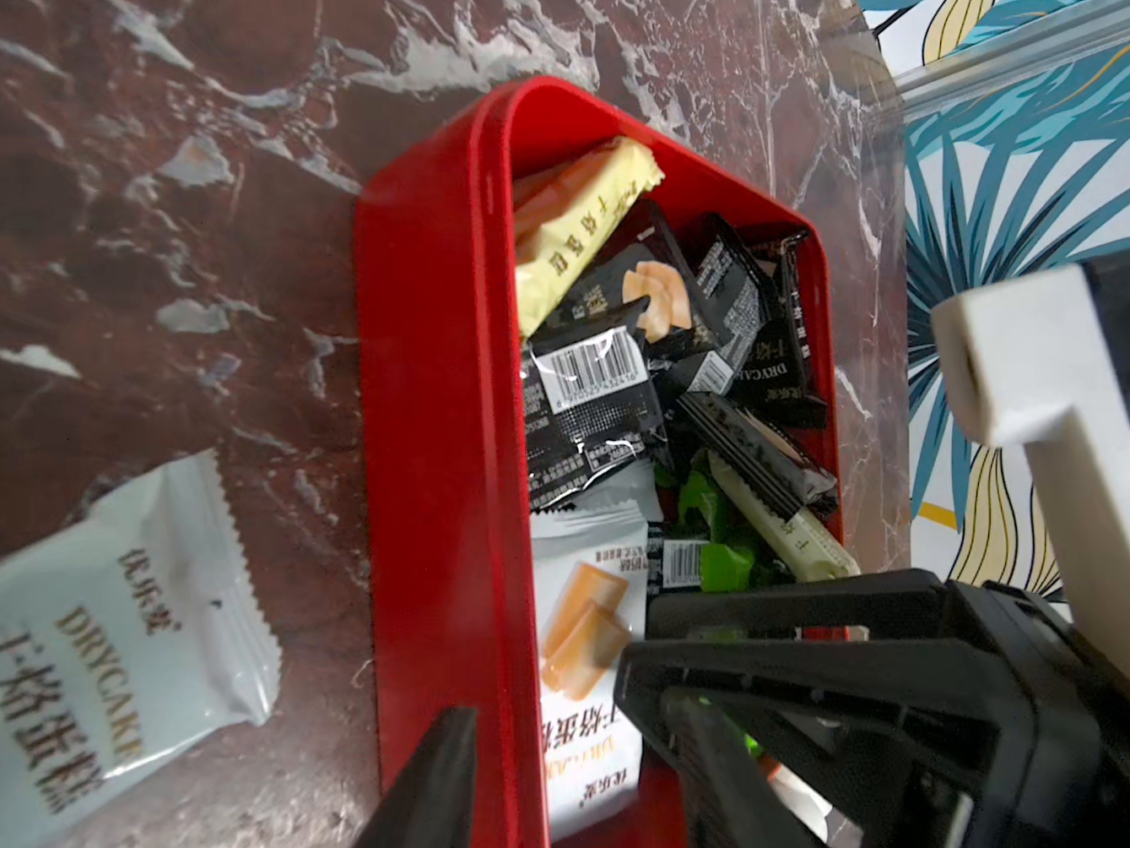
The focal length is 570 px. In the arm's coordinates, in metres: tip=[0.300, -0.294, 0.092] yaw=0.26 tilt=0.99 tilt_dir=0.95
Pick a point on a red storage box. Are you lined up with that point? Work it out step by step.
Red storage box: at (446, 471)
Going straight down, the gripper lands at: (469, 687)
Gap right in the picture ≈ -0.001 m
Gap up in the picture ≈ 0.041 m
Picture right, in the arm's axes = (cos(yaw), sin(yaw)) = (cos(0.26), sin(0.26)) = (0.966, 0.257)
Picture up, in the arm's axes = (-sin(yaw), cos(yaw)) = (-0.257, 0.966)
Move = gap right · picture right + gap up · picture up = -0.001 · (0.966, 0.257) + 0.041 · (-0.257, 0.966) = (-0.012, 0.039) m
New position = tip + move = (0.300, -0.294) + (-0.012, 0.039) = (0.288, -0.255) m
Distance to move = √((-0.012)² + 0.039²) = 0.041 m
Lined up (within 0.02 m)? 0.041 ≥ 0.02, so no
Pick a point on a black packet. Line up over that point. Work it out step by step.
Black packet: at (592, 415)
Going straight down, the gripper lands at: (469, 687)
Gap right in the picture ≈ 0.040 m
Gap up in the picture ≈ 0.053 m
Picture right, in the arm's axes = (cos(yaw), sin(yaw)) = (cos(0.26), sin(0.26)) = (0.966, 0.257)
Picture up, in the arm's axes = (-sin(yaw), cos(yaw)) = (-0.257, 0.966)
Move = gap right · picture right + gap up · picture up = 0.040 · (0.966, 0.257) + 0.053 · (-0.257, 0.966) = (0.025, 0.061) m
New position = tip + move = (0.300, -0.294) + (0.025, 0.061) = (0.325, -0.233) m
Distance to move = √(0.025² + 0.061²) = 0.066 m
Already lined up (within 0.02 m)? 0.066 ≥ 0.02, so no
